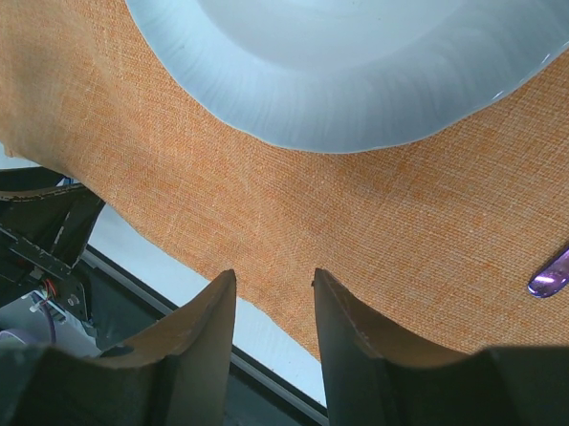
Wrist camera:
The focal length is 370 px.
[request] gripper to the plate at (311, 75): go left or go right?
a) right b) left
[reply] a
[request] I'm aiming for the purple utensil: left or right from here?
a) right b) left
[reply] a
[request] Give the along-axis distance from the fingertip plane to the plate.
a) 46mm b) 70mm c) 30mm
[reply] b
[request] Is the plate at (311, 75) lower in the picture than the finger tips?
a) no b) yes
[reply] a
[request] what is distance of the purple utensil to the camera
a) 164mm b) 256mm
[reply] a
